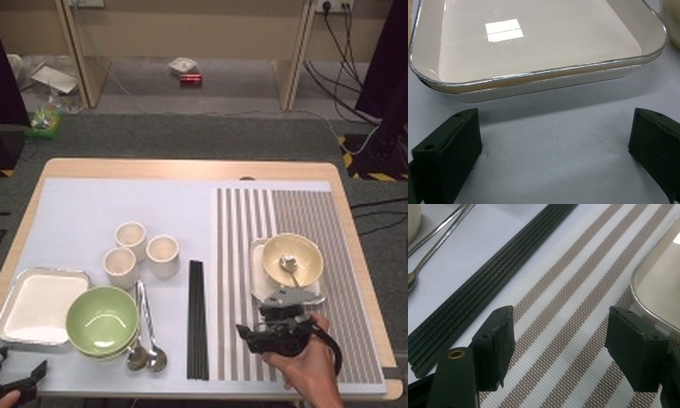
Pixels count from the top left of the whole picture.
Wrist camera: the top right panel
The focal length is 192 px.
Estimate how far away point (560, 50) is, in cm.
13.9
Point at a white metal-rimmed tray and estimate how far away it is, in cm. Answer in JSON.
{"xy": [530, 39], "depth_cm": 14.4}
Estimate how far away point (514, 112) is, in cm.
11.3
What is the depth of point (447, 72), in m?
0.124
